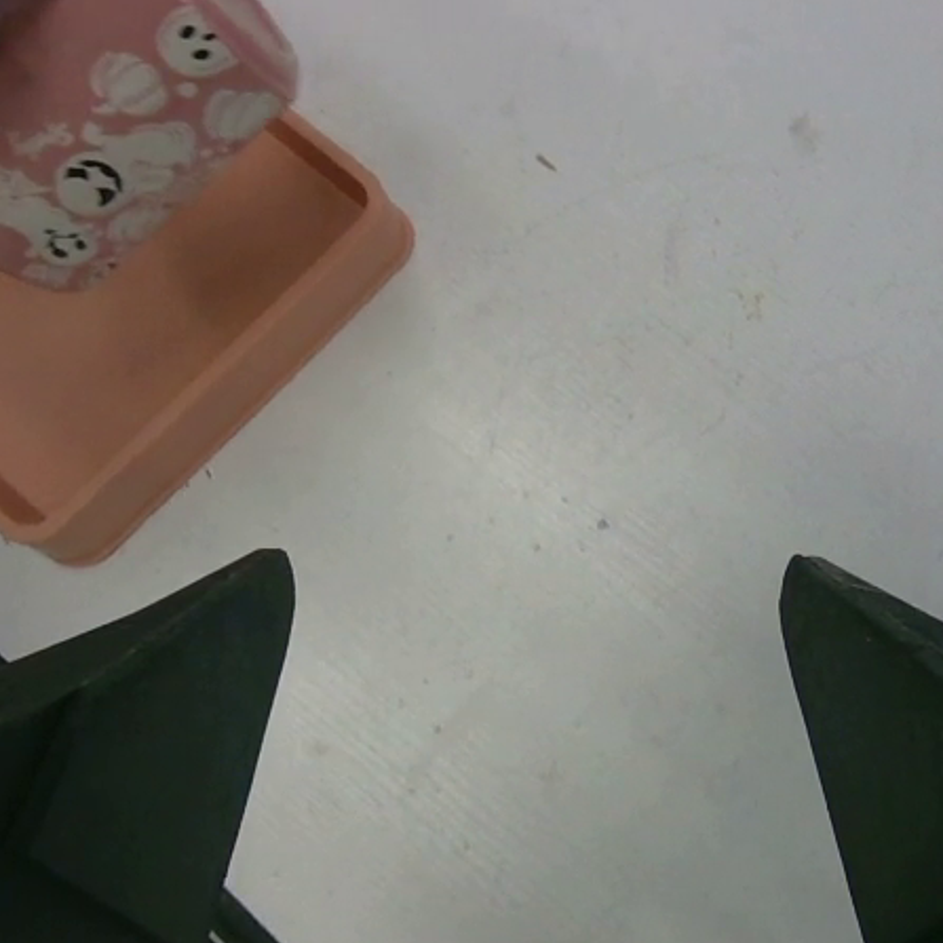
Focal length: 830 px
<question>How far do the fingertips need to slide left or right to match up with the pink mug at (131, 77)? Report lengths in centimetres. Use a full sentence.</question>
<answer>The lateral move that lines the hand up with the pink mug at (131, 77) is 12.7 cm to the left.</answer>
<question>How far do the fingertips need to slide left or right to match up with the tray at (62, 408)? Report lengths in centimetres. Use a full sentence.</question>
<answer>The lateral move that lines the hand up with the tray at (62, 408) is 22.7 cm to the left.</answer>
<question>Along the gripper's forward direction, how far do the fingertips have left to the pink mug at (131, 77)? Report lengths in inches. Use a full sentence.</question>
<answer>The axial distance from the jaws to the pink mug at (131, 77) is 6.8 in.</answer>
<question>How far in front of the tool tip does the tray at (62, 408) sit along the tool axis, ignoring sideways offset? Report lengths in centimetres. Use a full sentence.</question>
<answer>Measured along the approach axis, the fingertips are short of the tray at (62, 408) by 18.9 cm.</answer>
